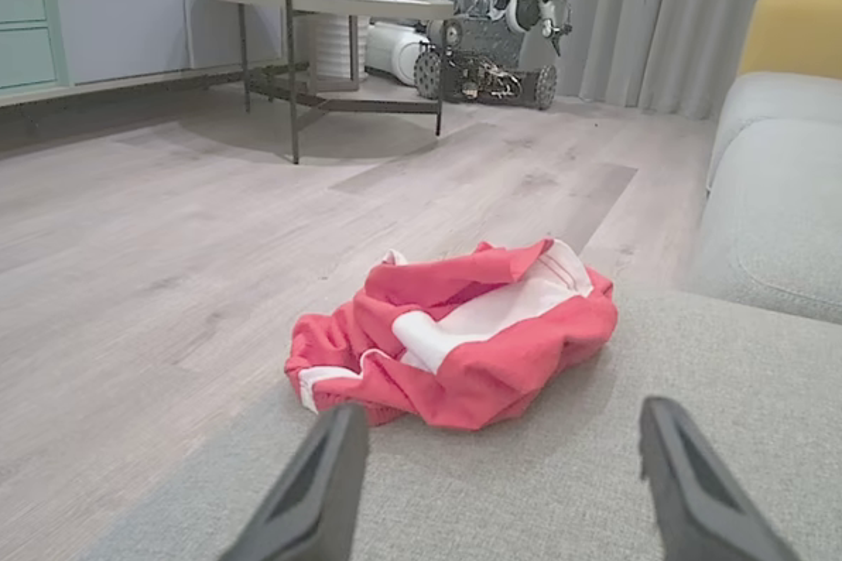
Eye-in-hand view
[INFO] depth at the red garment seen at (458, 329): 35.7 centimetres
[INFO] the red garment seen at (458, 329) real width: 9.0 centimetres
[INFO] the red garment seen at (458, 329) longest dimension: 18.8 centimetres
